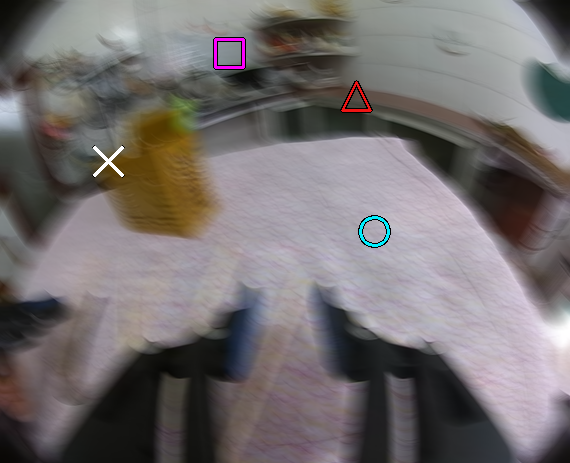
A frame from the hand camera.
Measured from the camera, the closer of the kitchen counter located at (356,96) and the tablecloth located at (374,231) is the tablecloth.
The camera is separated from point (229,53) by 48.1 inches.
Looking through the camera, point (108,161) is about 9.7 inches away.
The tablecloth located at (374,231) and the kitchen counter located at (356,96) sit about 43.9 inches from each other.
